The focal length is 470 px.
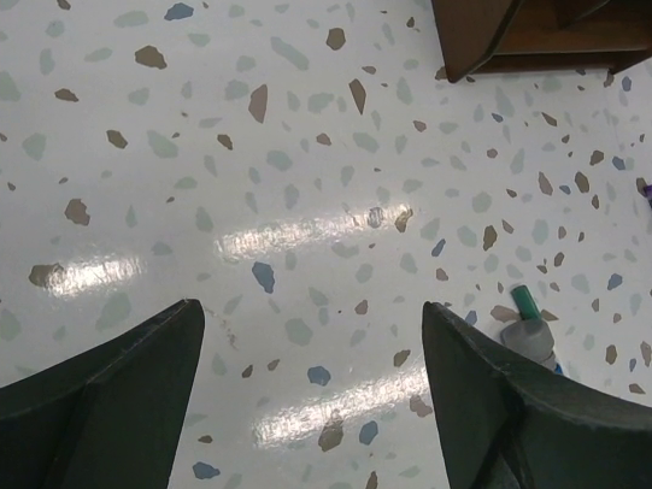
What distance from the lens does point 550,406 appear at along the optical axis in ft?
0.225

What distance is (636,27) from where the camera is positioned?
14.76 inches

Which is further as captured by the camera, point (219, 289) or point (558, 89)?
point (558, 89)

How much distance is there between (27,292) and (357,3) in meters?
0.296

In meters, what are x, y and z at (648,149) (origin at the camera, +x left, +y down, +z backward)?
(-0.301, -0.088, -0.424)

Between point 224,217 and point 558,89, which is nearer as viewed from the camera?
point 224,217

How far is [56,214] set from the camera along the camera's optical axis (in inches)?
10.74

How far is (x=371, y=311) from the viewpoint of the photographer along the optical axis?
12.73 inches

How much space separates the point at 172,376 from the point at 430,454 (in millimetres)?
256

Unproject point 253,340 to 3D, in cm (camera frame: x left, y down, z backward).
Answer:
(4.5, 6.0, -29.8)

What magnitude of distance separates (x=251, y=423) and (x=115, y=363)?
0.710ft

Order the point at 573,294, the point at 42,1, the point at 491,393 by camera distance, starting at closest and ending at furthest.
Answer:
the point at 491,393
the point at 42,1
the point at 573,294

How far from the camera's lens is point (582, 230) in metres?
0.388

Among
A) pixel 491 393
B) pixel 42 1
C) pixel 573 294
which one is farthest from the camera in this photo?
pixel 573 294

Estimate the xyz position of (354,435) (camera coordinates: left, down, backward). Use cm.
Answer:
(-1.9, 12.5, -30.9)

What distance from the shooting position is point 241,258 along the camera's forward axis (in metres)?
0.302

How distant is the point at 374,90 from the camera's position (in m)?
0.345

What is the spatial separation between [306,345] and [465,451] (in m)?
0.212

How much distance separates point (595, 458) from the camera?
0.051 m

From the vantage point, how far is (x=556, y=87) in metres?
0.399

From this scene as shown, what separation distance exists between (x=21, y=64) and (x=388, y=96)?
0.782ft

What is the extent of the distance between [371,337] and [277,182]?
12.3 cm

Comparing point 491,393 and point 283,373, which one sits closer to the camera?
point 491,393
